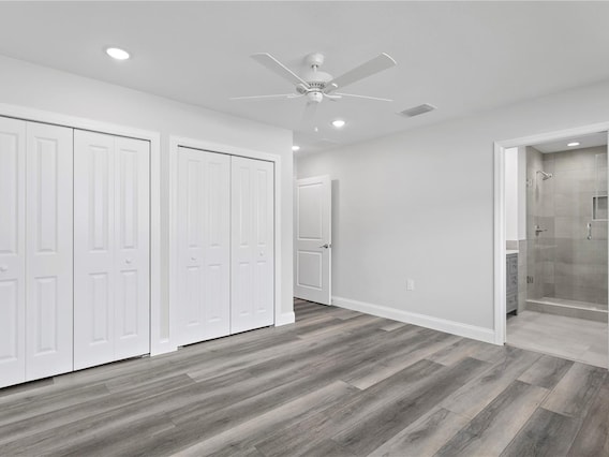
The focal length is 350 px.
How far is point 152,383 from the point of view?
108 inches

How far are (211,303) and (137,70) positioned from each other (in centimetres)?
234

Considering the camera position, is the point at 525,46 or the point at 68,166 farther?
the point at 68,166

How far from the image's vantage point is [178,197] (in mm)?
3535

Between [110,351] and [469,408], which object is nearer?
[469,408]

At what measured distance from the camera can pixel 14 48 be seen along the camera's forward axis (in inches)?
100

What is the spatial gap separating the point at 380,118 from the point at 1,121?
3.52 meters

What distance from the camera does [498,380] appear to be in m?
2.79

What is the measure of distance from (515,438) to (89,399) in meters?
2.83

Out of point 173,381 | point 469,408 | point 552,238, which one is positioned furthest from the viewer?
point 552,238

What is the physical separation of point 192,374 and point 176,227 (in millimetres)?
1419

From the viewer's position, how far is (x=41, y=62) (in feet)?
9.06

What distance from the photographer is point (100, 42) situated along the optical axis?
2447 mm

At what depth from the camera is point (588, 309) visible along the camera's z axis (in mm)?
4665

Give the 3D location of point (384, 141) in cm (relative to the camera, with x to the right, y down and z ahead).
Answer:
(113, -123, 484)

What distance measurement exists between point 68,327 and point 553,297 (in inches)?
253

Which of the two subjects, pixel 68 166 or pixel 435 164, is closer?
pixel 68 166

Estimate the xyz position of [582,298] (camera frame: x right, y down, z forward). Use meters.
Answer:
(4.18, 1.05, 5.13)

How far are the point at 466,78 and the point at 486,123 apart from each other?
1.02m

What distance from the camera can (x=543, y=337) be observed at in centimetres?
389

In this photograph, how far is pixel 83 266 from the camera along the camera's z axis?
2992mm

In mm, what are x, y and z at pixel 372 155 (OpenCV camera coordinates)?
(992, -1066, 5003)

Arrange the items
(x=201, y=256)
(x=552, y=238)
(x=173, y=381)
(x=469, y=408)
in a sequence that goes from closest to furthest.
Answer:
(x=469, y=408) < (x=173, y=381) < (x=201, y=256) < (x=552, y=238)
